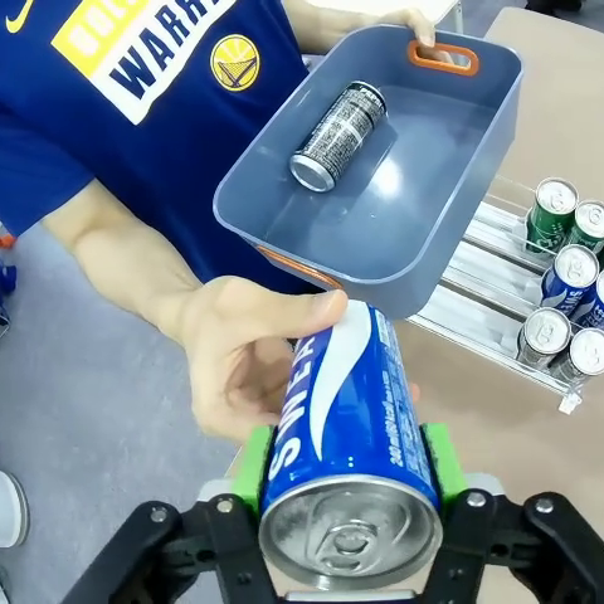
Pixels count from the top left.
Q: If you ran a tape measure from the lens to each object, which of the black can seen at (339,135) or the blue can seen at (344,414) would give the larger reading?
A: the black can
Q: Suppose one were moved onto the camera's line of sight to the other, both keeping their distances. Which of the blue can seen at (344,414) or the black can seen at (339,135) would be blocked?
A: the black can
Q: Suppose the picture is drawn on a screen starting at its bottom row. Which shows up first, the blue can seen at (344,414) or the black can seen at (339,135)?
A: the blue can
